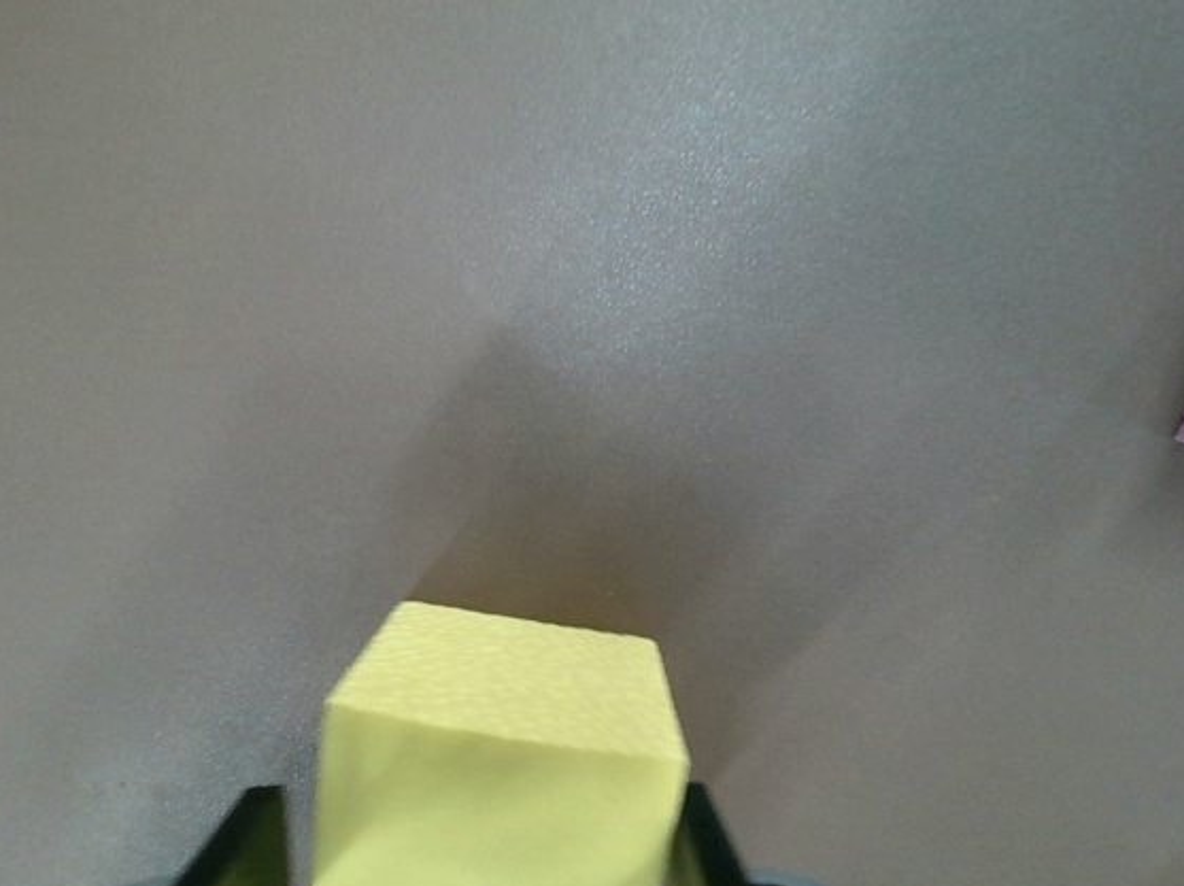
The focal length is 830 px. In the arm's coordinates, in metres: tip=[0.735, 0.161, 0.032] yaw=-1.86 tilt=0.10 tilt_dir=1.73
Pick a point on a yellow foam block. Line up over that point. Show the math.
Yellow foam block: pixel (504, 780)
Spot straight below the gripper: (476, 812)
Error right in the image ≈ 0.009 m
Error up in the image ≈ 0.020 m
Image right, in the arm's axes = (cos(yaw), sin(yaw)) = (cos(-1.86), sin(-1.86)) = (-0.285, -0.958)
Image up, in the arm's axes = (-sin(yaw), cos(yaw)) = (0.958, -0.285)
Move = error right × image right + error up × image up = 0.009 × (-0.285, -0.958) + 0.020 × (0.958, -0.285) = (0.017, -0.014) m
Goal = tip + move = (0.735, 0.161) + (0.017, -0.014) = (0.752, 0.147) m
Length of the move = √(0.017² + (-0.014)²) = 0.022 m
Lined up before the move (within 0.02 m)? 0.022 ≥ 0.02, so no
